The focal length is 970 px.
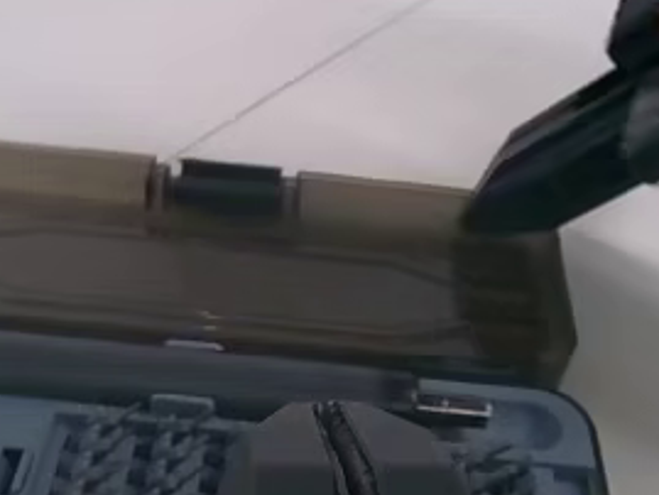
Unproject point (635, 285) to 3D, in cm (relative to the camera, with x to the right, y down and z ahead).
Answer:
(9.1, 1.2, 30.1)

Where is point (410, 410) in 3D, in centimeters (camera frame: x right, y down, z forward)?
(1.9, 3.9, 23.0)

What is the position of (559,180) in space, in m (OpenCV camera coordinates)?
(0.062, -0.018, 0.274)

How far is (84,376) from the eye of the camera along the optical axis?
8.99 inches

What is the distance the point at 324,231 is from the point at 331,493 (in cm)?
22.9

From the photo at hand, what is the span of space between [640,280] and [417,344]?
81mm

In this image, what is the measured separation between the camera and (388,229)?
0.30m

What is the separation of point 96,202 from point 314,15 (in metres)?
0.18

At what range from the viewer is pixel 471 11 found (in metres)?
0.46

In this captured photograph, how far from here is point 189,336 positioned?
0.26m

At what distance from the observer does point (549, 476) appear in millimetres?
222

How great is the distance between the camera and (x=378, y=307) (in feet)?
0.90

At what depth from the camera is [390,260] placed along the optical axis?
0.959 feet

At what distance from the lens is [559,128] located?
0.916ft

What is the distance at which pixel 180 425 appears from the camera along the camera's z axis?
220mm
